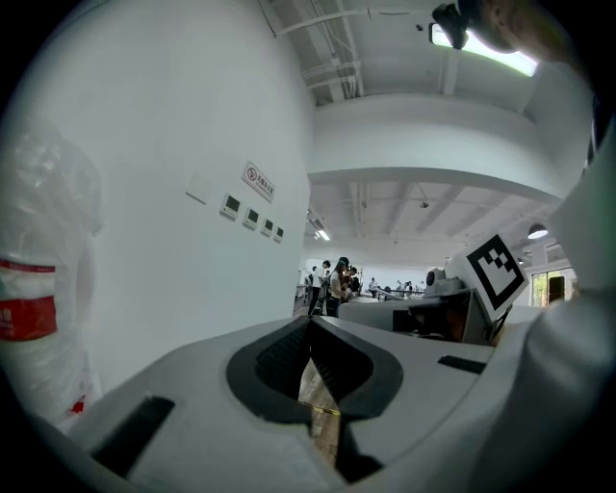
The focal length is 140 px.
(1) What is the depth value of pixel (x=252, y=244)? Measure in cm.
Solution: About 70.8 cm from the camera.
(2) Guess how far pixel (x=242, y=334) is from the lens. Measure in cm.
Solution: I'd estimate 7.6 cm.
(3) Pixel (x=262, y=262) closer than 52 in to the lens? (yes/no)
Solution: Yes.
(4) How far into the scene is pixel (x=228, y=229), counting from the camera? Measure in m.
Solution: About 0.565 m from the camera.
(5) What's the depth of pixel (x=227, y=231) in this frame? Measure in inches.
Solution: It's 22.1 in away.
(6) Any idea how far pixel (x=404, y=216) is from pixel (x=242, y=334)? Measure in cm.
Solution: I get 454.4 cm.
